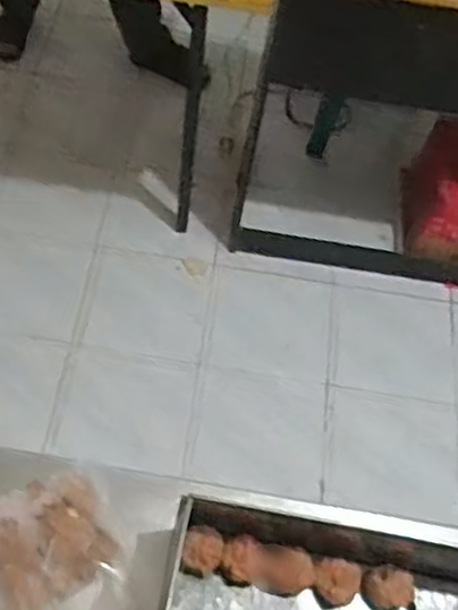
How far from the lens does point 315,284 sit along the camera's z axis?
1953mm

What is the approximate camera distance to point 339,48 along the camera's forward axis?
7.190 feet

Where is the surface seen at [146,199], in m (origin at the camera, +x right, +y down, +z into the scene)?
(-0.227, -0.286, 2.169)

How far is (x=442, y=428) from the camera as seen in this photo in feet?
5.782

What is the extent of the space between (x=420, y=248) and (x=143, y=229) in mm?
704

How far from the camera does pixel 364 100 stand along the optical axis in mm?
2238

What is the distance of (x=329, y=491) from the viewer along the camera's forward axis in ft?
5.429

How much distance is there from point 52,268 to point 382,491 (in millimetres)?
949

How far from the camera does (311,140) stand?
92.00 inches

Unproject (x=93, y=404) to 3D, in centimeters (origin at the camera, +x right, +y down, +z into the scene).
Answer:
(-29.4, 21.6, 167.1)

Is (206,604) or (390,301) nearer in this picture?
(206,604)

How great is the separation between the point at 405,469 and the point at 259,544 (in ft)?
3.519

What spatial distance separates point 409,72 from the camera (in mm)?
2135

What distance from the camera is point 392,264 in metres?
2.060

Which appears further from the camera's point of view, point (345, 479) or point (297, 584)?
point (345, 479)

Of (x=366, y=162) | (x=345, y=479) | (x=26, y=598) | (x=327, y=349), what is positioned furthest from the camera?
(x=366, y=162)

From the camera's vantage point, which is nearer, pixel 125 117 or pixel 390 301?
pixel 390 301

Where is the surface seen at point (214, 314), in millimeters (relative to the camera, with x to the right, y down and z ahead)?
(-35, 24, 1913)

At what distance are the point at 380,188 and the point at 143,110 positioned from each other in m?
0.750

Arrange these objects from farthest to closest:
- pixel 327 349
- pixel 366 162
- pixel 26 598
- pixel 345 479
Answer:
pixel 366 162 > pixel 327 349 > pixel 345 479 > pixel 26 598

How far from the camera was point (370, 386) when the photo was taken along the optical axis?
1813 millimetres

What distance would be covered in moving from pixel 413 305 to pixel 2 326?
3.258 feet

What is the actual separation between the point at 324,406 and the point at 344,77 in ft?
3.173
